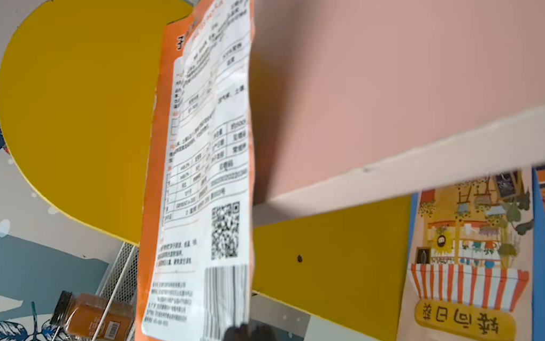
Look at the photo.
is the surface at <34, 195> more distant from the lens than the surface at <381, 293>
Yes
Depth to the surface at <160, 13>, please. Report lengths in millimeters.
The surface at <160, 13> sits about 302 mm away.
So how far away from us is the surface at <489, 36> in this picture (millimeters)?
Somewhere near 60 mm.
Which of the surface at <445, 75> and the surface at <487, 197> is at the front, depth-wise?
The surface at <445, 75> is the nearer one.
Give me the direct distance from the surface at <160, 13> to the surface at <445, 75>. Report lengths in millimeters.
293 mm
